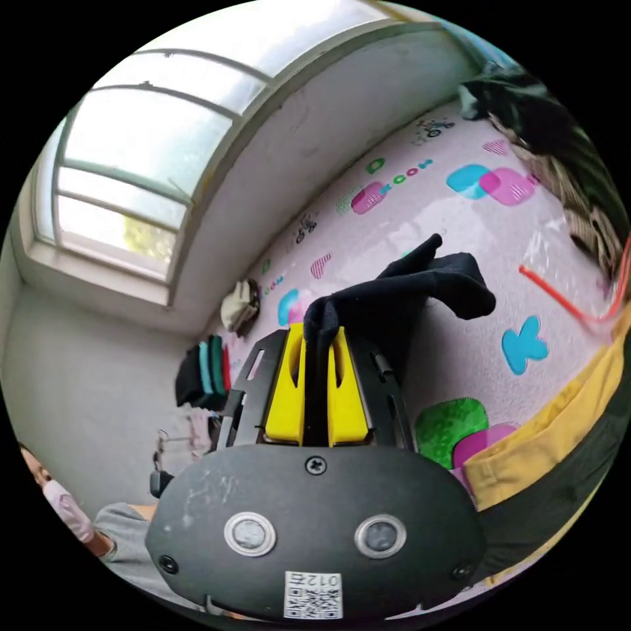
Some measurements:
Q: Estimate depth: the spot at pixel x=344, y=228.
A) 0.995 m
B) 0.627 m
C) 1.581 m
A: B
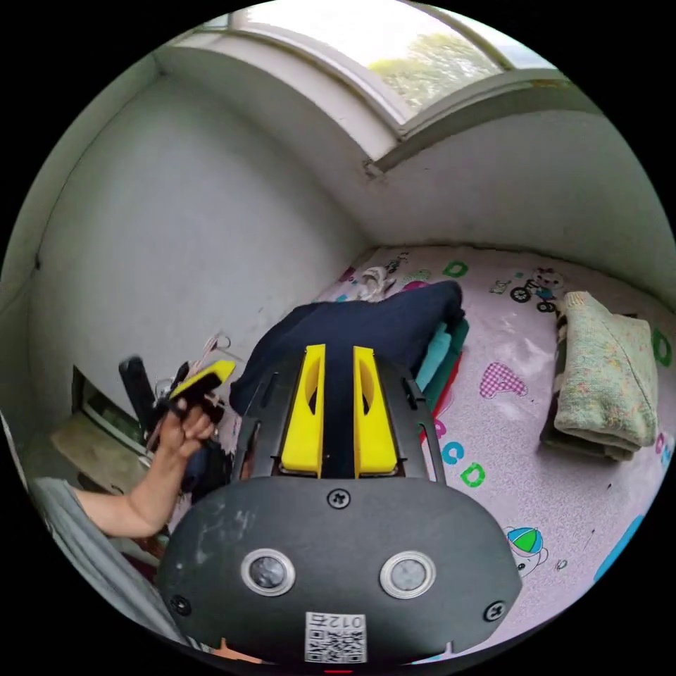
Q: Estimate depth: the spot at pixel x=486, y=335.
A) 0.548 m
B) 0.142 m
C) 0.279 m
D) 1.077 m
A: A
